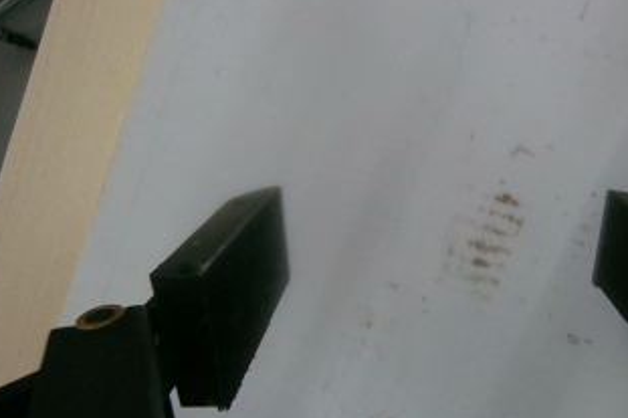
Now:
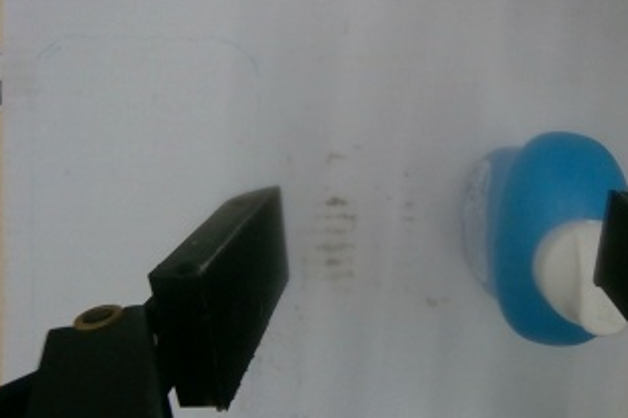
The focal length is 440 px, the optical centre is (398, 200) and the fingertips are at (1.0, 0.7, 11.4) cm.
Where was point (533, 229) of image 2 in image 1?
out of view
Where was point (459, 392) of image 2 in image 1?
out of view
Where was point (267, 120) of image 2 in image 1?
[461, 87]
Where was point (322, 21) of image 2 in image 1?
out of view
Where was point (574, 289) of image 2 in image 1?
out of view
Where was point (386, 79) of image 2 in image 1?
[607, 83]
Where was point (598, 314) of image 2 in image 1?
out of view
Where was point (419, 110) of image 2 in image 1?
out of view
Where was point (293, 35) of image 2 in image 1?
[523, 3]
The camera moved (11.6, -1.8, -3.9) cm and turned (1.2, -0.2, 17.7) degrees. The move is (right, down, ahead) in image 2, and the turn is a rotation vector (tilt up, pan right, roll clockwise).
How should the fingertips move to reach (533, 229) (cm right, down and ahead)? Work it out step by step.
Same point in image 1: out of view, so can't triangulate
Estimated depth ≈ 15.8 cm
Right of the camera = (x − centre x) × depth ÷ focal length = (533 − 398) × 15.8 ÷ 440 = 4.8 cm
Down from the camera = (y − centre y) × depth ÷ focal length = (229 − 200) × 15.8 ÷ 440 = 1.0 cm
From the fingertips = (right, down, depth) − fingertips = (4.8, 1.0, 15.8) − (1.0, 0.7, 11.4) = (3.8, 0.3, 4.4) cm
Would closing now pinch that exact spot? no
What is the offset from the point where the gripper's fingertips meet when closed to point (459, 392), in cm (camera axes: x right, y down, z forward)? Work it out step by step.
Same point in image 1: out of view, so can't triangulate
Estimated depth ≈ 33.0 cm
Right of the camera = (x − centre x) × depth ÷ focal length = (459 − 398) × 33.0 ÷ 440 = 4.6 cm
Down from the camera = (y − centre y) × depth ÷ focal length = (392 − 200) × 33.0 ÷ 440 = 14.4 cm
From the fingertips = (right, down, depth) − fingertips = (4.6, 14.4, 33.0) − (1.0, 0.7, 11.4) = (3.6, 13.7, 21.6) cm
Would closing now pinch that exact spot? no
